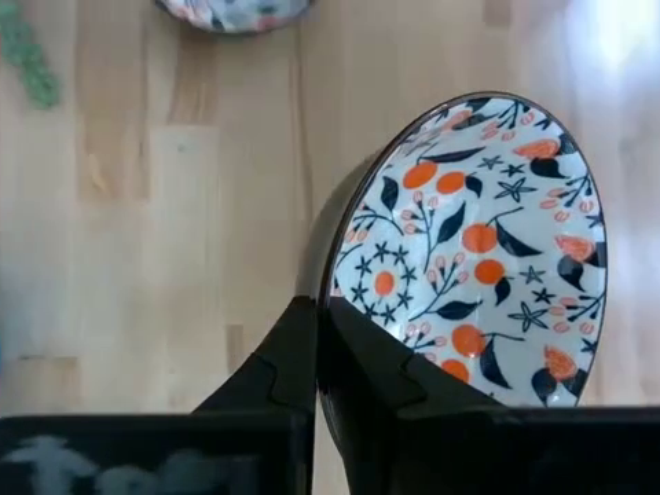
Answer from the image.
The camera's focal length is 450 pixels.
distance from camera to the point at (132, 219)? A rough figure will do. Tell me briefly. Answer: Roughly 27 centimeters from the viewpoint.
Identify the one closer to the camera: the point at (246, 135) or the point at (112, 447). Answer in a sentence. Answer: The point at (112, 447) is in front.
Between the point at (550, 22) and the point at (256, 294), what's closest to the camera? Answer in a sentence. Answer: The closer one is the point at (256, 294).
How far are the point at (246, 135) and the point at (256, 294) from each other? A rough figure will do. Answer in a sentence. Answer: They're about 10 centimeters apart.
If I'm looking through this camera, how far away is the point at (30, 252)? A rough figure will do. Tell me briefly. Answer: About 25 centimeters from the camera.
